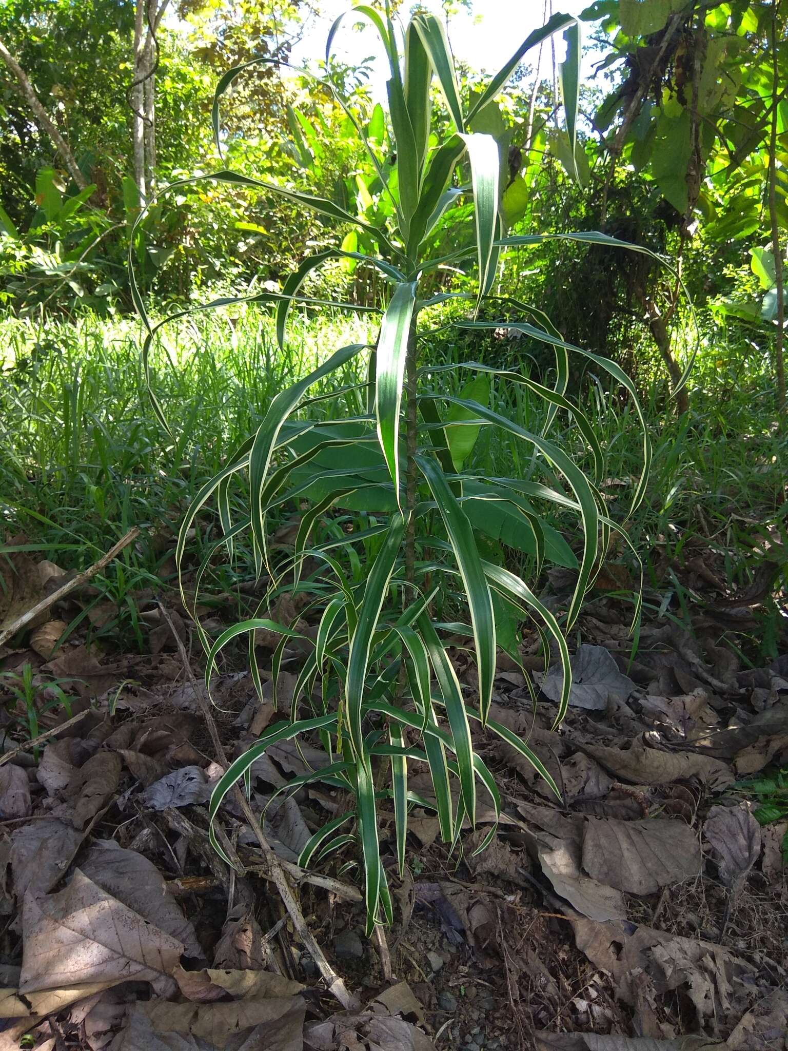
- Please give distance of the curled dry leaf located at (93, 940) from the thin dry stick located at (265, 844). Measure in millimetres. Number only.
= 202
- What distance separates the dry brown fallen leaf located at (669, 967) from the camera, in millimetres? Number only.
= 1050
- Judging from the image, how far is the dry brown fallen leaf located at (669, 967) from the tall slender plant stem located at (411, 457), in millimetres? Number only.
= 631
- The curled dry leaf located at (93, 940) is how far from the camera, in millimetres? Number only.
= 998
- From this vantage point, how far off is the thin dry stick located at (265, 844), in millimetres? Number only.
= 1022
